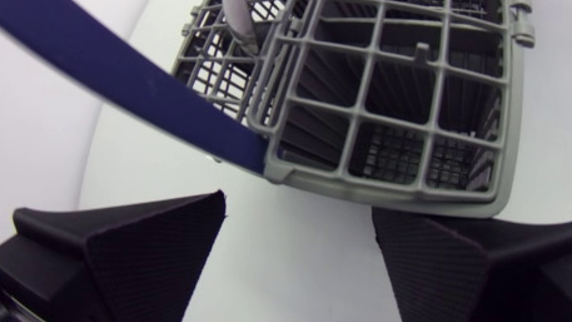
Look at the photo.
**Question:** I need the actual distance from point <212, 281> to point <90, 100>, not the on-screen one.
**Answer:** 45.4 centimetres

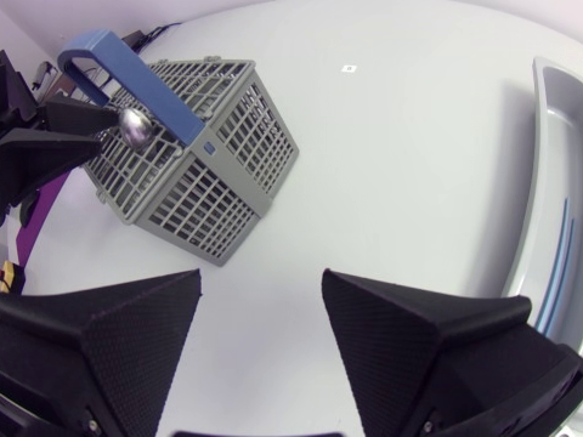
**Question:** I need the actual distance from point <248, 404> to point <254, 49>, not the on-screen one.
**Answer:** 50.7 centimetres

